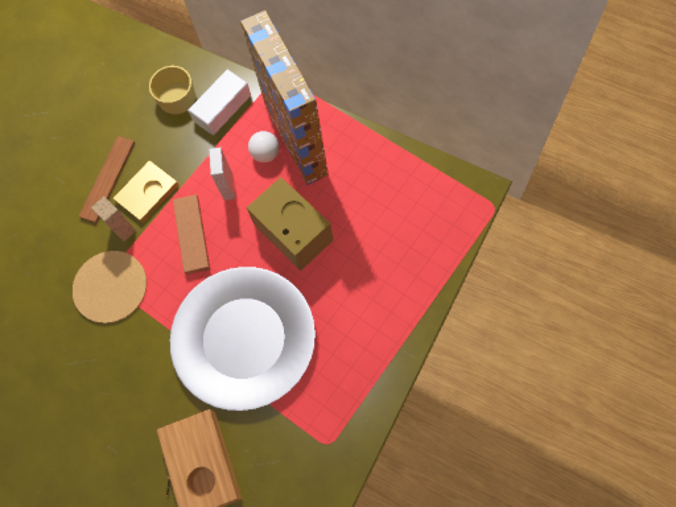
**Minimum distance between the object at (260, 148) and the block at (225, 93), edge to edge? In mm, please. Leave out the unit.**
59

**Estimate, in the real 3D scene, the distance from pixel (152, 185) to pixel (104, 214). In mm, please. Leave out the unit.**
106

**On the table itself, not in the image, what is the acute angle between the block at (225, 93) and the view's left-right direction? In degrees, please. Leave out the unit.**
51

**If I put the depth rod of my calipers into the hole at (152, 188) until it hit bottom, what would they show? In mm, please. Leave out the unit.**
8

